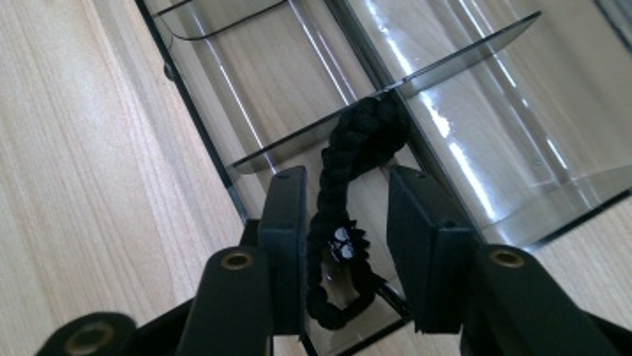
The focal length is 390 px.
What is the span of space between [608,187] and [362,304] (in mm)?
113

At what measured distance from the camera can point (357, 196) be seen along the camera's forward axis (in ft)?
0.499

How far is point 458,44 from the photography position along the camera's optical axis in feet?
0.536

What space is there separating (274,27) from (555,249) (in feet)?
0.479

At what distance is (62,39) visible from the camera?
0.517 feet

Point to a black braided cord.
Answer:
(357, 148)

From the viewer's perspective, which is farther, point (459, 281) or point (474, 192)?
point (474, 192)

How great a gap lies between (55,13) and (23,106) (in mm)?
42

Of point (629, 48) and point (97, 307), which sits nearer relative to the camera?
point (97, 307)

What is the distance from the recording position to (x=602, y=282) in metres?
0.151

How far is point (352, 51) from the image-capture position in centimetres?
16.1

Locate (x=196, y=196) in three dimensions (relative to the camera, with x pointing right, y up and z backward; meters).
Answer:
(-0.047, -0.007, -0.150)

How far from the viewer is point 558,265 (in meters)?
0.151

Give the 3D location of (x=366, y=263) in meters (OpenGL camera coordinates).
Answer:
(0.017, -0.030, -0.133)

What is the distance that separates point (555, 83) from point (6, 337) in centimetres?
23.8

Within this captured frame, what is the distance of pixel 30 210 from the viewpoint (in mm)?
147

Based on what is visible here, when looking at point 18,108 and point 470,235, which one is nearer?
point 470,235

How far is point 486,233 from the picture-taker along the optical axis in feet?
0.499
